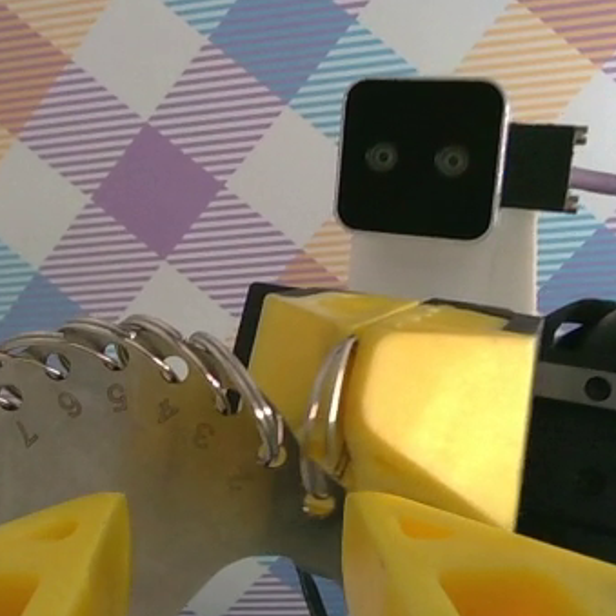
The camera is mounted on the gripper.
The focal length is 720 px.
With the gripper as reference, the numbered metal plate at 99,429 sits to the left.
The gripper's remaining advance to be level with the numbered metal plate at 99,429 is 25 mm.
